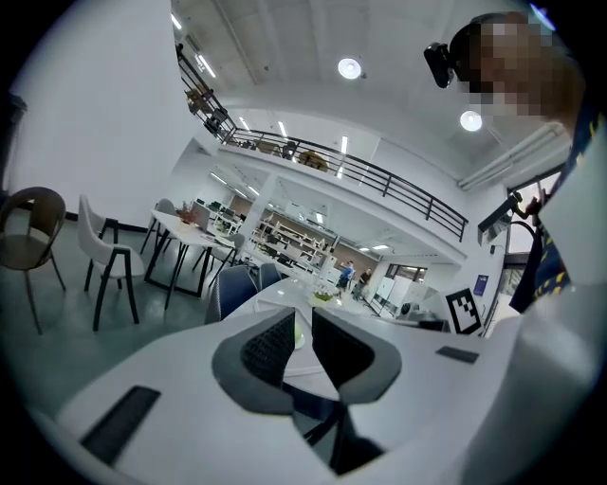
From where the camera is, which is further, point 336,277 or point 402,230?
point 336,277

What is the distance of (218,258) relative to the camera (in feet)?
6.160

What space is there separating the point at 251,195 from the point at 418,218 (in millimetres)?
5781

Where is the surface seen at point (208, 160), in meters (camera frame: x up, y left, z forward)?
(2.887, 3.510, 4.297)

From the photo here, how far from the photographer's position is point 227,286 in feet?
2.071

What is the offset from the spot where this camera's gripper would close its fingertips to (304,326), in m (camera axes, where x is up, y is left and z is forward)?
(-0.369, 0.001, 0.511)

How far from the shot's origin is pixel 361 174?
328.9 centimetres

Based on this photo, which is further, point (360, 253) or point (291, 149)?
point (360, 253)

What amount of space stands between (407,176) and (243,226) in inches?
177.11

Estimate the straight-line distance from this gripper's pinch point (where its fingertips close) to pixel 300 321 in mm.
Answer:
645

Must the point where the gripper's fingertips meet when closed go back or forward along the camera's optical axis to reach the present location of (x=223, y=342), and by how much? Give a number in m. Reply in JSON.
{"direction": "back", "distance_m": 0.056}

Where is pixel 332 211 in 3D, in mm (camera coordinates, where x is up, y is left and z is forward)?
(871, -930, 4495)

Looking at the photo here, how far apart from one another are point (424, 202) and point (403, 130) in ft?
6.769

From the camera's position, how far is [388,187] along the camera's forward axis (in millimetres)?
3115

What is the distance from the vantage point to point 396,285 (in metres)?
4.841

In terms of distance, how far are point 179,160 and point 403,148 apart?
672.0cm

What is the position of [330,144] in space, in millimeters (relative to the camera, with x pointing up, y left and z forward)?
(3060, -874, 4091)

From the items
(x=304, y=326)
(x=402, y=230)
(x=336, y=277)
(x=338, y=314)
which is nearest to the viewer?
(x=338, y=314)

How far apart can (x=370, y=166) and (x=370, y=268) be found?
448.8cm

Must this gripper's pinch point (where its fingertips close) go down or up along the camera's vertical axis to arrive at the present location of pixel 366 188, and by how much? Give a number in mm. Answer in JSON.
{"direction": "up", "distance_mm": 1193}

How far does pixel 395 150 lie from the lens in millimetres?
3320

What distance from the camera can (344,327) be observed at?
7.4 cm

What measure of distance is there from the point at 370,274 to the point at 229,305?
655.0cm

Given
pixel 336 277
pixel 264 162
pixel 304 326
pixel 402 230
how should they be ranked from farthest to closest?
pixel 336 277 → pixel 264 162 → pixel 402 230 → pixel 304 326

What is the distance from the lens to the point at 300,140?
11.981ft

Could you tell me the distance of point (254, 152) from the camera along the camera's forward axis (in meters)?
3.563
